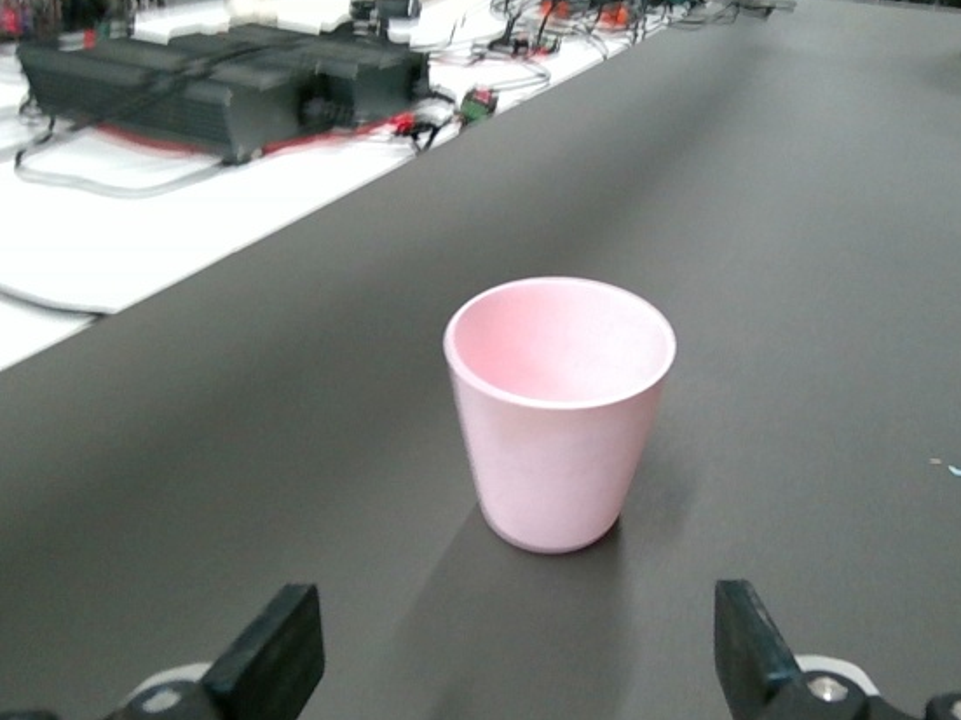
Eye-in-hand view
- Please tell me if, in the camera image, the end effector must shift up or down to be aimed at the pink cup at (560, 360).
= up
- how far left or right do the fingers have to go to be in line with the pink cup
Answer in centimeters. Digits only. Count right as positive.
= 1
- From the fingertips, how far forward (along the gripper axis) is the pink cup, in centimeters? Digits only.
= 11
